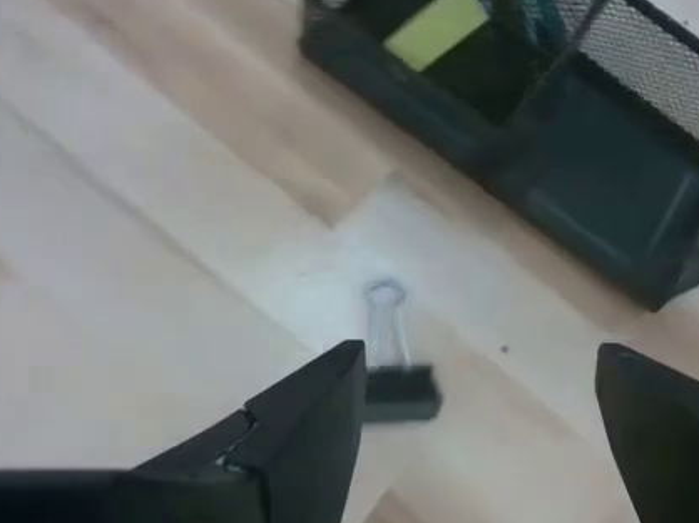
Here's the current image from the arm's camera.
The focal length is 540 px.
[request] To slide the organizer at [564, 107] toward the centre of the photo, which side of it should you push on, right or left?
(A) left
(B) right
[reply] B
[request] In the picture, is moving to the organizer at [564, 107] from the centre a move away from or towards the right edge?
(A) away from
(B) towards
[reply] B
